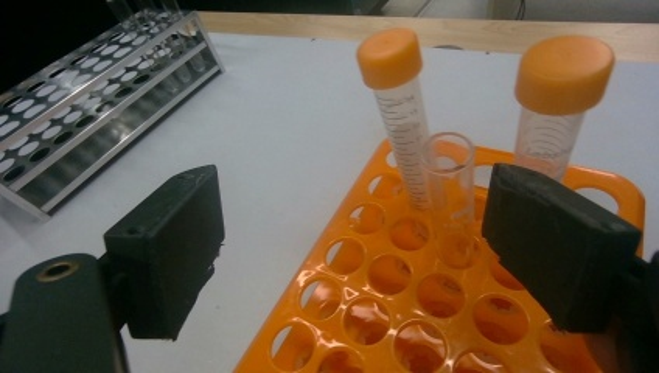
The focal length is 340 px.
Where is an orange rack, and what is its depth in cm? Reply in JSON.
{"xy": [381, 311], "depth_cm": 13.8}
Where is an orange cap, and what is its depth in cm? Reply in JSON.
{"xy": [566, 66], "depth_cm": 8.5}
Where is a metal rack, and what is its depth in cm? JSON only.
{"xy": [86, 104], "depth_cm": 32.0}
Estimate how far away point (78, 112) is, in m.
0.315
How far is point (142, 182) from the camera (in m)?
0.307
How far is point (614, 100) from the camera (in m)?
0.242
